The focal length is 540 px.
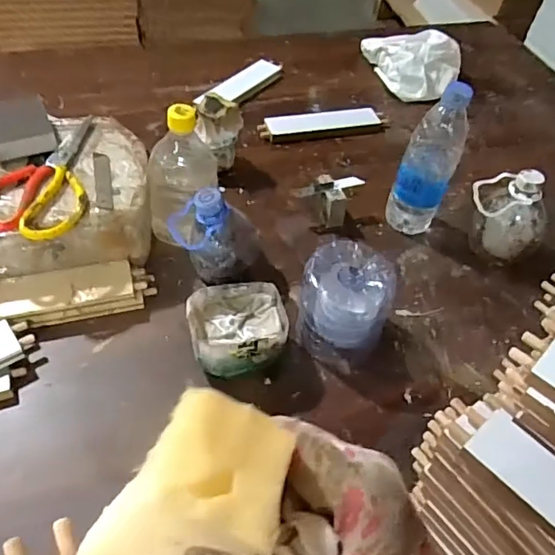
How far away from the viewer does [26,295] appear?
0.595 m

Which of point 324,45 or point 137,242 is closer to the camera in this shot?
point 137,242

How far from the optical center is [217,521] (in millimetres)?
174

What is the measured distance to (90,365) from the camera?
22.71 inches

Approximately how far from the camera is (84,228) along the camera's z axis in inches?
23.41

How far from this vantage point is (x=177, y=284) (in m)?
0.663

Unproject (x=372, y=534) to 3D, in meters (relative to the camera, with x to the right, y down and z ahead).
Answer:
(0.035, 0.095, 0.198)

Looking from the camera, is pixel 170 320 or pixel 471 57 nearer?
pixel 170 320

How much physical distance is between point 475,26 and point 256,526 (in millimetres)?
1210

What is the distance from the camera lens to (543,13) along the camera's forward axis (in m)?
1.796

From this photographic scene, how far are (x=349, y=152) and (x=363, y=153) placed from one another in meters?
0.025

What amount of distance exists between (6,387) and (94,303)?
4.82 inches

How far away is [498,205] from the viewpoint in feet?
2.279

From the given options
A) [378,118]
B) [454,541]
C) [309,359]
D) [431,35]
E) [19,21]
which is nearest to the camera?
[454,541]

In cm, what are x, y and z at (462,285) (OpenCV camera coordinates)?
(23.9, 1.0, 69.6)

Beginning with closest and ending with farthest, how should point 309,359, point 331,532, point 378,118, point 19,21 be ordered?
1. point 331,532
2. point 309,359
3. point 378,118
4. point 19,21

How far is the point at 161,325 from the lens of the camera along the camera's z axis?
2.027ft

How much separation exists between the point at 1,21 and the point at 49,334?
1.405 metres

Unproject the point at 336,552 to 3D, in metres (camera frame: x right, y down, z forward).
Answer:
(0.022, 0.102, 0.201)

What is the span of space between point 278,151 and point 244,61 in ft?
0.881

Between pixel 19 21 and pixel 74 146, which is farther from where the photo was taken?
pixel 19 21

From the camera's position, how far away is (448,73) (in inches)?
39.13

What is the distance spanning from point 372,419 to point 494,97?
0.739 metres
